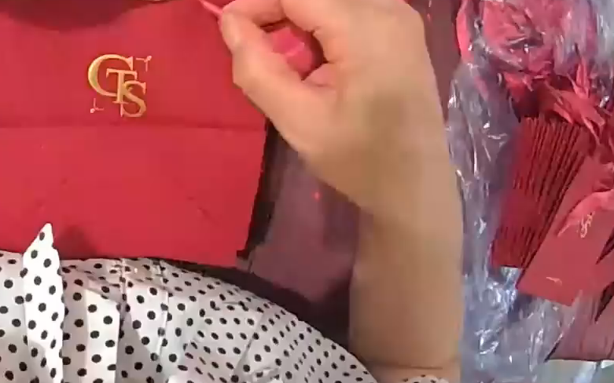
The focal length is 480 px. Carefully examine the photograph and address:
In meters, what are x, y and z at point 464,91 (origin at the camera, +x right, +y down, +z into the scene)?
(0.147, -0.086, 0.416)

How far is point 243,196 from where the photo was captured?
0.790 feet

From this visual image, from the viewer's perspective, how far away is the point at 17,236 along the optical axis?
18.9cm

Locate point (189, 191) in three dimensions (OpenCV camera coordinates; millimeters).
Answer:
(-57, 0, 227)

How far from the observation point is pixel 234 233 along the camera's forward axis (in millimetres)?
249

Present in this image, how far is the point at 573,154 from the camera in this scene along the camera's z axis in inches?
16.17

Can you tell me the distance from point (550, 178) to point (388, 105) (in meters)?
0.34

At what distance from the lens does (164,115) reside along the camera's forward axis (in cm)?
20.8

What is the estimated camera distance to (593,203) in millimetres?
430

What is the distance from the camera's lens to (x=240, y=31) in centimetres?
17.9

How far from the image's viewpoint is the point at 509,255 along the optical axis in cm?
47.8

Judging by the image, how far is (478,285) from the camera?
0.42 meters

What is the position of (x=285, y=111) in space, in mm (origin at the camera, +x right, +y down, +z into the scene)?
(-7, -29, 179)
